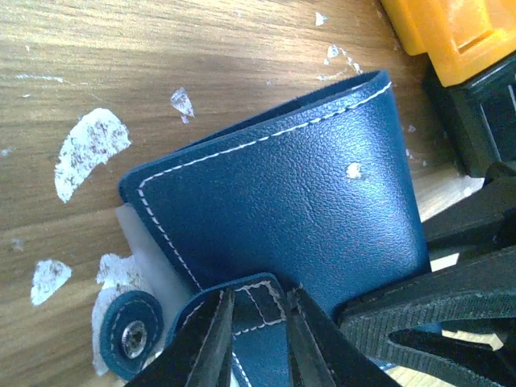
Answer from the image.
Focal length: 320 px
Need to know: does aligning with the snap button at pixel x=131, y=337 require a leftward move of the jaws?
yes
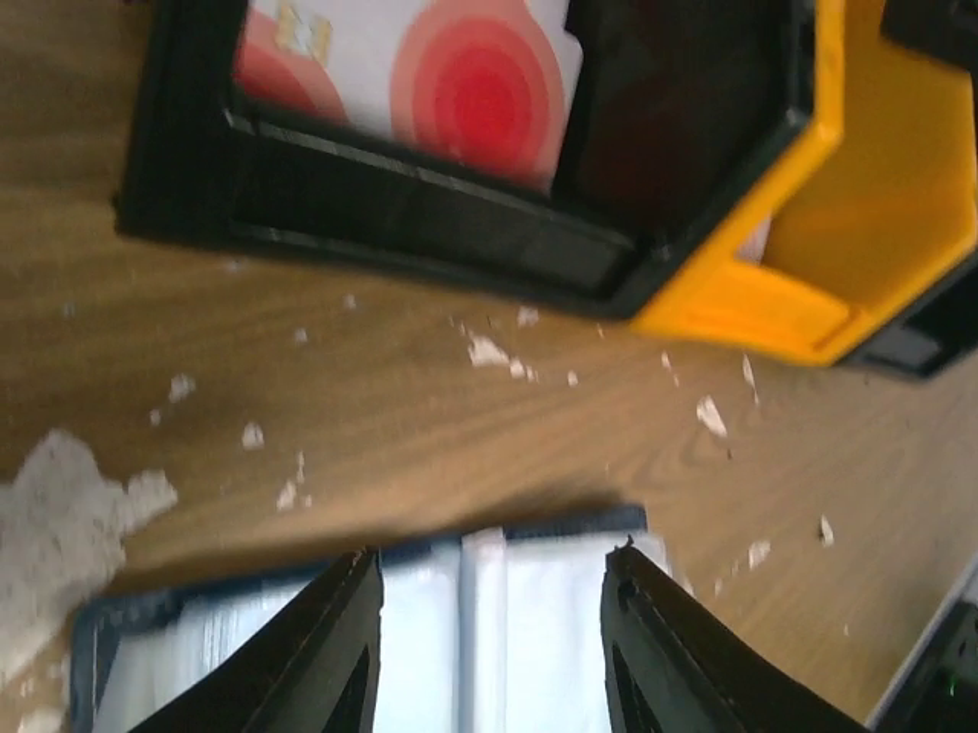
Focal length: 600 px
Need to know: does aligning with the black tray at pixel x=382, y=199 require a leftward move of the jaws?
yes
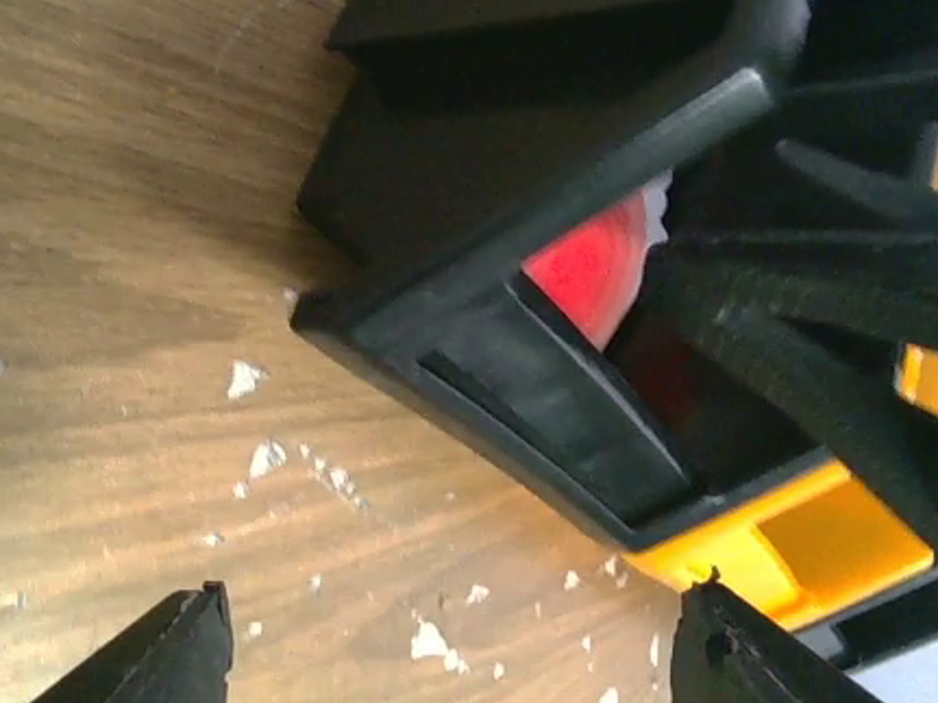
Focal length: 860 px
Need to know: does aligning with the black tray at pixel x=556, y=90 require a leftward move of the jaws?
no
